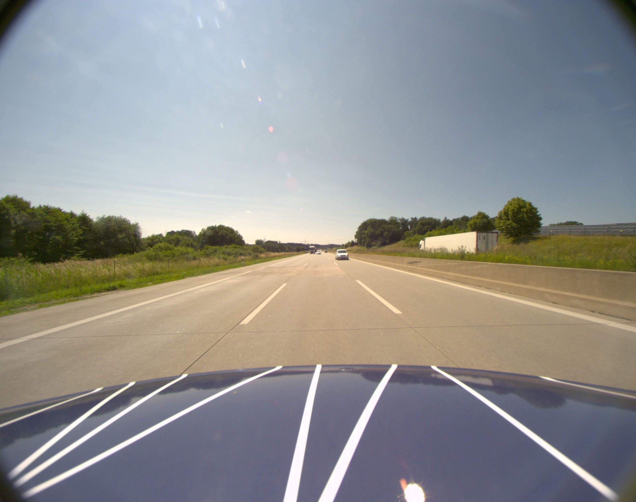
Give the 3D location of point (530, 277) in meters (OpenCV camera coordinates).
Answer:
(6.14, 0.69, 6.51)

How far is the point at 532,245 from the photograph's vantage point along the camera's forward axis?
35.1 m

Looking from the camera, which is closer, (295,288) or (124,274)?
(295,288)

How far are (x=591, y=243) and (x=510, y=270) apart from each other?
34362 millimetres

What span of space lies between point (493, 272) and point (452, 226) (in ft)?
194

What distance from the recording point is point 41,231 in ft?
151

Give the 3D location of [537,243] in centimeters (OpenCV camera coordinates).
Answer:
(3417, -155, 3494)

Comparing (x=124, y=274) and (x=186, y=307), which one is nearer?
(x=186, y=307)

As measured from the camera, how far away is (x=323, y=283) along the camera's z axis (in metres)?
11.0

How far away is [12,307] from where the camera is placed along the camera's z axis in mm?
7613

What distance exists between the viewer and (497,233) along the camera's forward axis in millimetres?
25288

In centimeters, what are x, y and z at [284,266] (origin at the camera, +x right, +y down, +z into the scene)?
(-393, 141, 2516)

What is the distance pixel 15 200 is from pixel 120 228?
18262 mm

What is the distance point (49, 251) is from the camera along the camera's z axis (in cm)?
4810

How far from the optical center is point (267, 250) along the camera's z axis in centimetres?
7312

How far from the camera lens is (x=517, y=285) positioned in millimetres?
6898

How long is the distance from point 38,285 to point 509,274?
18904mm

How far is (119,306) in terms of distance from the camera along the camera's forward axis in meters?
7.45

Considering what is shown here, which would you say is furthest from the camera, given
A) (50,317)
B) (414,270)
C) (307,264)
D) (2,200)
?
(2,200)

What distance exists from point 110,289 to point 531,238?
2122 inches

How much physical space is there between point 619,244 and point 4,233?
307ft

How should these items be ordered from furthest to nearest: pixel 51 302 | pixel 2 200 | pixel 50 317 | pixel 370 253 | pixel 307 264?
pixel 2 200, pixel 370 253, pixel 307 264, pixel 51 302, pixel 50 317

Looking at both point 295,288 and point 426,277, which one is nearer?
point 295,288
